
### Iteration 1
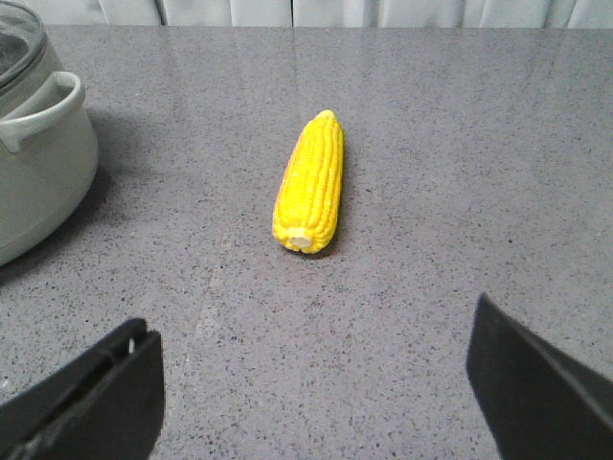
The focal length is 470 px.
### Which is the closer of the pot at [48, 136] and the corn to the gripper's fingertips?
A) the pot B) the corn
B


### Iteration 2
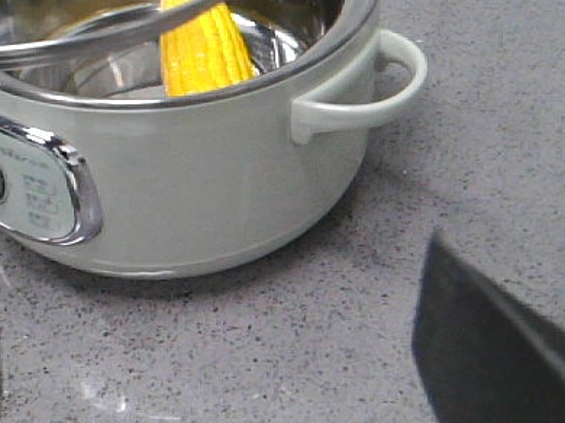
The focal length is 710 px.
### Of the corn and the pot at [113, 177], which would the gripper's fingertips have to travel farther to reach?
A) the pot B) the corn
B

